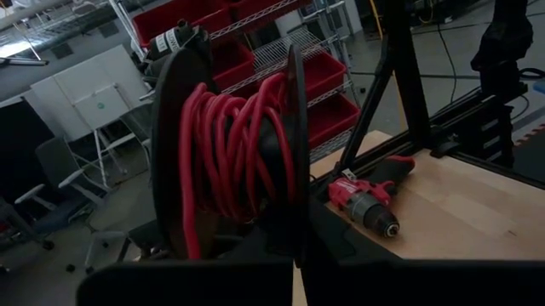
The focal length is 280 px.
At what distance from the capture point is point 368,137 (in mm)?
754

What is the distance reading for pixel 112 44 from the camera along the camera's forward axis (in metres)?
4.50

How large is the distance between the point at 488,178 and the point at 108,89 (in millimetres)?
5033

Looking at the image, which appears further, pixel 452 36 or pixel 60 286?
pixel 452 36

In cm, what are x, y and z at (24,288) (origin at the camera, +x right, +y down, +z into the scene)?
(-239.6, 127.8, 262.3)

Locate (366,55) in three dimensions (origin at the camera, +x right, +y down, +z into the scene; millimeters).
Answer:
(1462, -1583, 4352)

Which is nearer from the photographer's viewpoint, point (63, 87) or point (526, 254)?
point (526, 254)

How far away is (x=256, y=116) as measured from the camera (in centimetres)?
9.8

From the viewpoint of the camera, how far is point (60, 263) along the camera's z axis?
276.5 cm

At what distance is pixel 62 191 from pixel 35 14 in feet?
10.03

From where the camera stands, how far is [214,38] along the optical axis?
5.363ft

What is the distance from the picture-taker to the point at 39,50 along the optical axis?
416.4 centimetres

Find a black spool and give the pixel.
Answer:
(293, 127)

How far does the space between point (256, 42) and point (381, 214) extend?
2.03 metres

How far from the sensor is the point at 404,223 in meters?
0.45

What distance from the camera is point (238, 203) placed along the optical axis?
0.10m

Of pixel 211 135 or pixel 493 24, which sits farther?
pixel 493 24

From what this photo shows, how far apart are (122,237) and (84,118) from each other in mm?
2593
